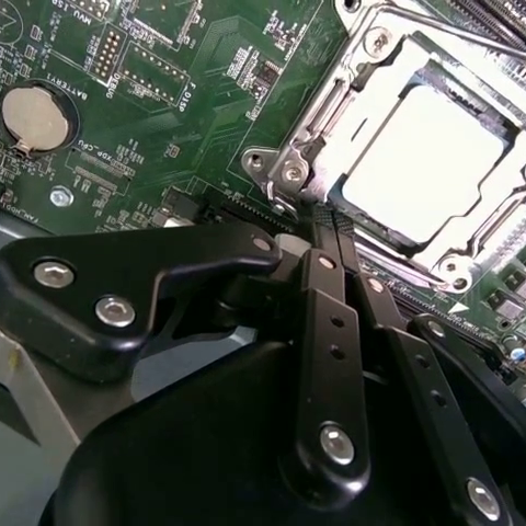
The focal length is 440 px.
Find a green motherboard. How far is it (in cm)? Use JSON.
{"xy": [191, 99], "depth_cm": 13.8}
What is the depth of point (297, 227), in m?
0.156
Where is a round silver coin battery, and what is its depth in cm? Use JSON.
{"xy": [34, 116], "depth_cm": 13.4}
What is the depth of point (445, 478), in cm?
6.5
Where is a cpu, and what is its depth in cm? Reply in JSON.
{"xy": [425, 164], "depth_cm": 14.1}
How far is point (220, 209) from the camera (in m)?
0.150
